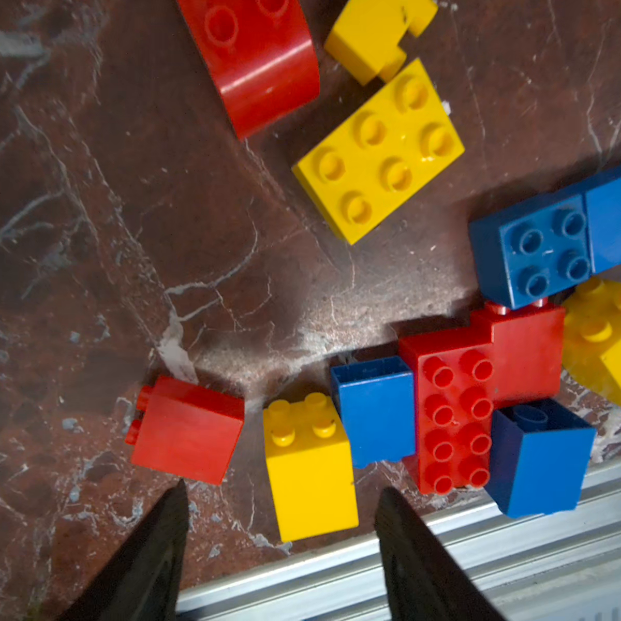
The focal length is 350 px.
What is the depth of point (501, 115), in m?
0.134
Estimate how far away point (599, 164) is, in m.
0.143
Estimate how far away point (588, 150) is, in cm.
14.1
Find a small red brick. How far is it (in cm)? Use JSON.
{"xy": [187, 430], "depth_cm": 14.0}
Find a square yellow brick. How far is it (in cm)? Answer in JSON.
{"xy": [308, 467], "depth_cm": 13.0}
